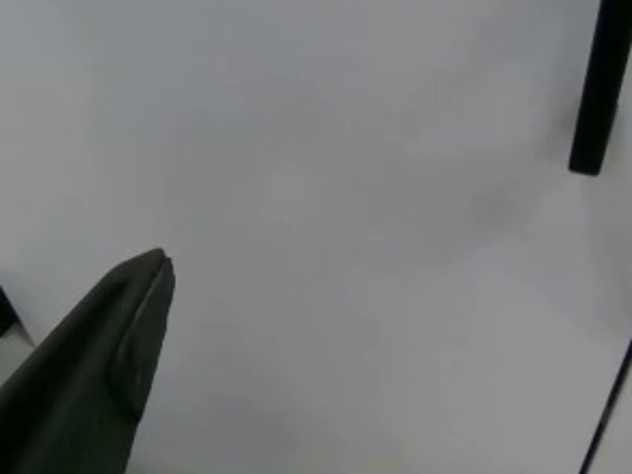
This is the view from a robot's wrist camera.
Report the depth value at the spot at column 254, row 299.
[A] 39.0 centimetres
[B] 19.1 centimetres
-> A
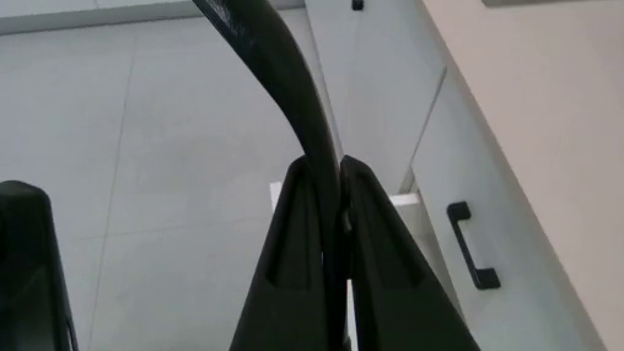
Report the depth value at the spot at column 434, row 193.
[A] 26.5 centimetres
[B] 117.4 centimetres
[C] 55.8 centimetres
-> C
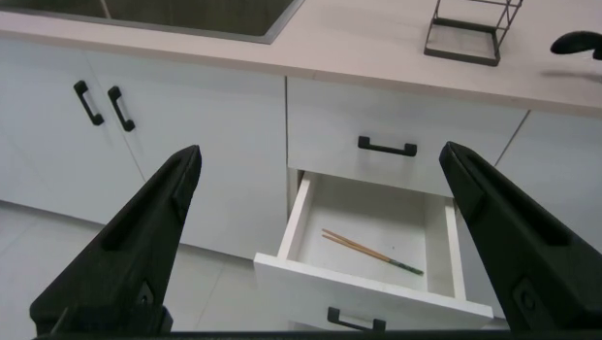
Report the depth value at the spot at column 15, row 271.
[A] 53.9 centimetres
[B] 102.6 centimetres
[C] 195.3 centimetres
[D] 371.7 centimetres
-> B
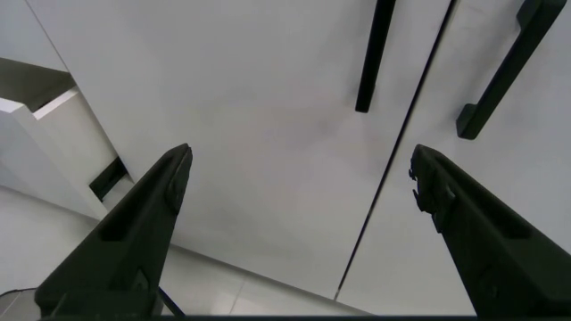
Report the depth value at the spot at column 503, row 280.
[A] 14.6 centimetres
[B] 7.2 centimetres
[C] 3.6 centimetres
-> B
